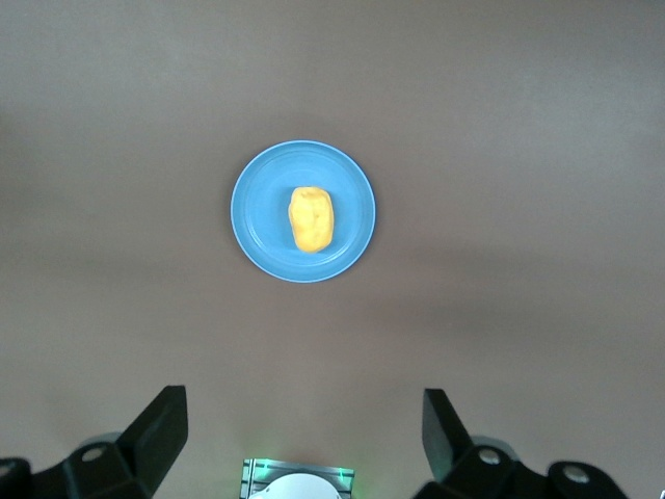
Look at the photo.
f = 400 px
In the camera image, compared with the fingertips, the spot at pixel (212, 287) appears higher.
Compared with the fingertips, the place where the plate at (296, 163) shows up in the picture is higher.
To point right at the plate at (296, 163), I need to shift 3.9 centimetres left and 13.4 centimetres up.
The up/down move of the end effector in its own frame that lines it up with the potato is 7.3 centimetres up.
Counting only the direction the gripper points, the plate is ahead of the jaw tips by 41.1 centimetres.
